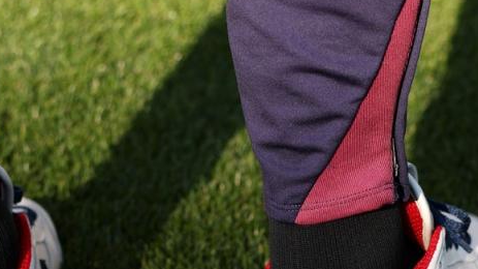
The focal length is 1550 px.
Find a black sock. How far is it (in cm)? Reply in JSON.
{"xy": [345, 259], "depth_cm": 87.1}
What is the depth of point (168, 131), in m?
1.322
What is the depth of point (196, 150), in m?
1.287
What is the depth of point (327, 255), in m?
0.871
